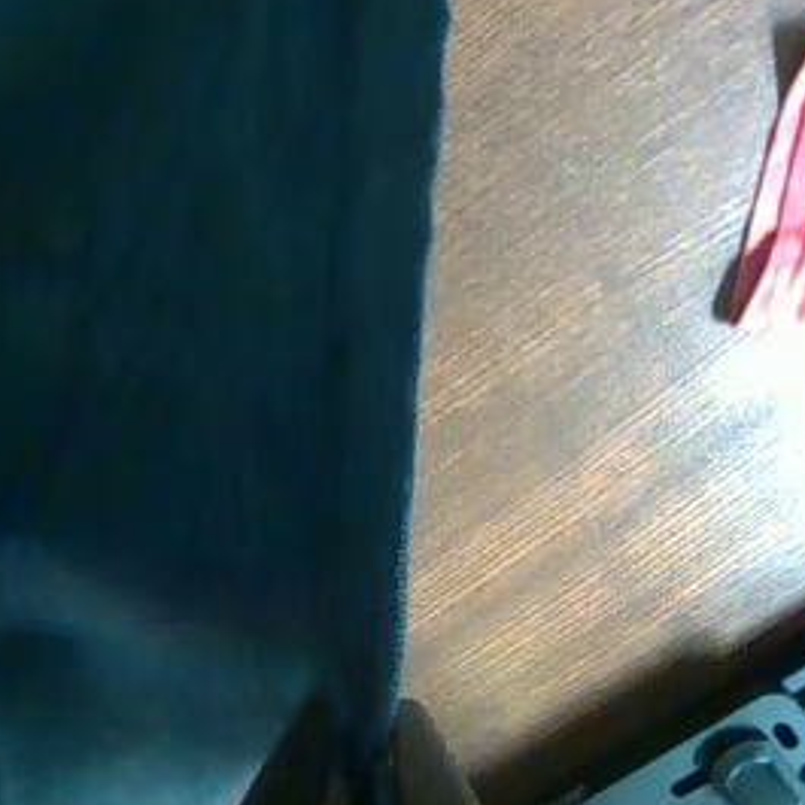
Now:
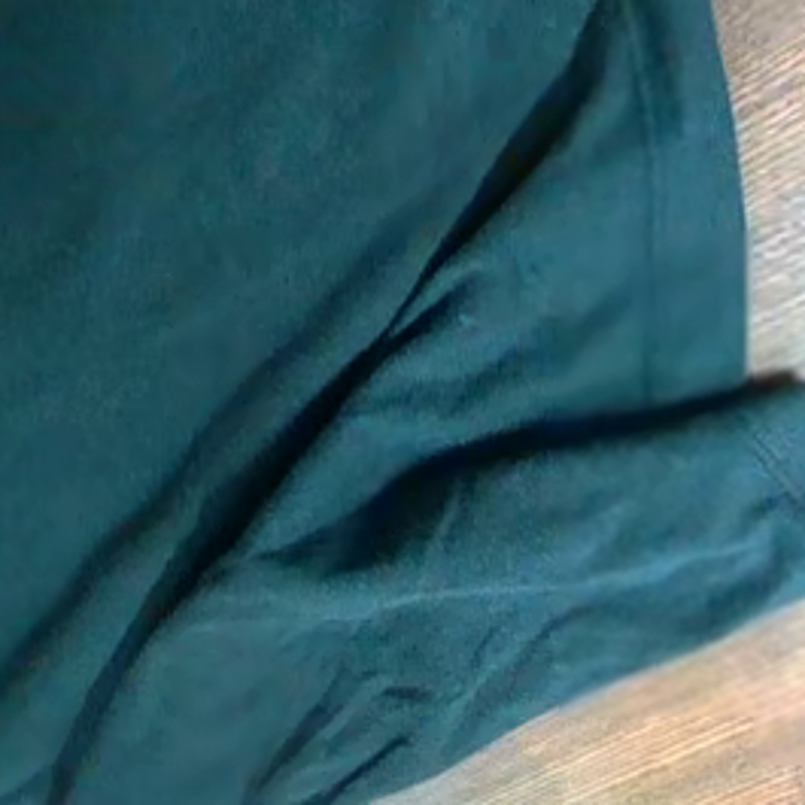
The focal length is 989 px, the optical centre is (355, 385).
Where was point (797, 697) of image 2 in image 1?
[594, 494]
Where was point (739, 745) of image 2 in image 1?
[553, 549]
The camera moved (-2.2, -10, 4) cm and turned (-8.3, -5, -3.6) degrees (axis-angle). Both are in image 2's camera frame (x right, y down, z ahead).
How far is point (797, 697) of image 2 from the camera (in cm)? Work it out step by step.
In image 1: (594, 494)
Lens distortion: small
Corrected for the turn = (594, 494) rotated by (8.3, 5, 3.6) degrees = (683, 369)
Parallax in y = 369 - 697 = -328 px
Pixels from centre = 369 - 385 = -16 px
Depth = (focal length * move down - pixels from centre * move ahead) / parallax = (989 * (-10) - (-16) * 4) / (-328) = (-9890 - (-64)) / (-328) = -9826 / (-328) = 30.0 cm
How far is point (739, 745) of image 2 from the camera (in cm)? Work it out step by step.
In image 1: (553, 549)
Lens distortion: small
Corrected for the turn = (553, 549) rotated by (8.3, 5, 3.6) degrees = (635, 421)
Parallax in y = 421 - 745 = -324 px
Pixels from centre = 421 - 385 = 36 px
Depth = (focal length * move down - pixels from centre * move ahead) / parallax = (989 * (-10) - 36 * 4) / (-324) = (-9890 - 144) / (-324) = -10034 / (-324) = 31.0 cm
